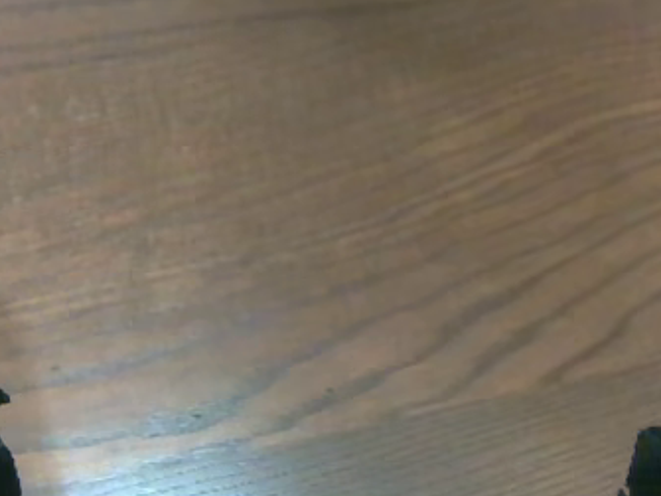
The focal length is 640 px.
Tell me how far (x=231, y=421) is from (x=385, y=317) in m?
0.087

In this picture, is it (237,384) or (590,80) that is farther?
(590,80)

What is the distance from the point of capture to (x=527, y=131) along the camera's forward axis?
0.314 metres

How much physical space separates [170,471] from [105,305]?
0.083 metres

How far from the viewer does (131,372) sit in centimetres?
29.5

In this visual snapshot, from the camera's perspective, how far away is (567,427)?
0.308 m

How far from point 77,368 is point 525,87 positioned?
0.829 ft

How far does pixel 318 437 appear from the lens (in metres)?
0.300

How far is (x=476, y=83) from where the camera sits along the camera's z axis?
314mm

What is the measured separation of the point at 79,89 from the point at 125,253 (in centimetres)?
8.1

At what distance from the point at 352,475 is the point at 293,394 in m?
0.047

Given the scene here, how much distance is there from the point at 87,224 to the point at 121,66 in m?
0.077

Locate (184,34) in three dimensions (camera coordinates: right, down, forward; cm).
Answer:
(-7.0, -10.2, 30.5)

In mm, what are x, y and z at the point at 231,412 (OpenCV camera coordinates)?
(-46, 76, 297)

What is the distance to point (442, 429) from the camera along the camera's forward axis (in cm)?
30.4

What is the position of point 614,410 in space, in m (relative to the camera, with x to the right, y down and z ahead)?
(0.137, 0.078, 0.310)

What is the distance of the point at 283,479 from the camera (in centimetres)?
29.7

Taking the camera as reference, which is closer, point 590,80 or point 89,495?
point 89,495

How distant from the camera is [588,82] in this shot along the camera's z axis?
0.318 metres

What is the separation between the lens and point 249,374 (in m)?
0.299
